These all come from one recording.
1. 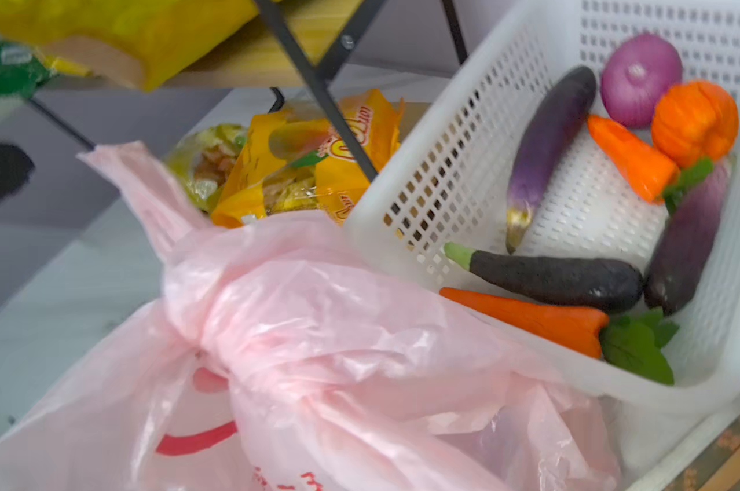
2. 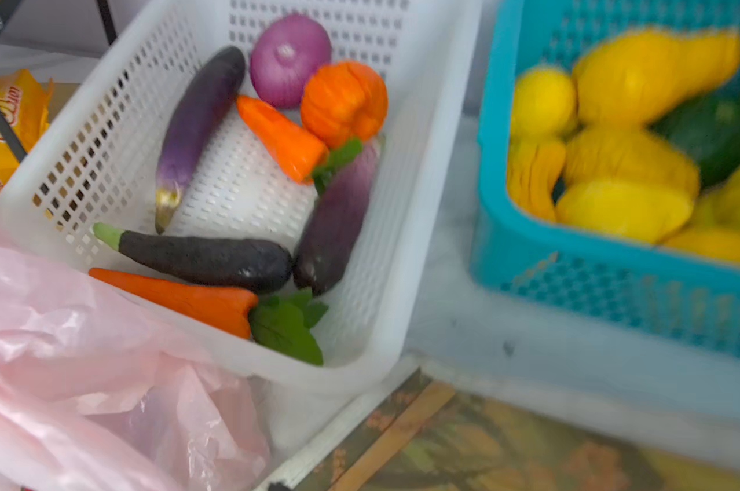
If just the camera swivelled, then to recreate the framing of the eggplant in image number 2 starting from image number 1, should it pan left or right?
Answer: Right.
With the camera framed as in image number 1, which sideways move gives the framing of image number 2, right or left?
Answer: Right.
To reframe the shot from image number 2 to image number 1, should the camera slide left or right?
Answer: Left.
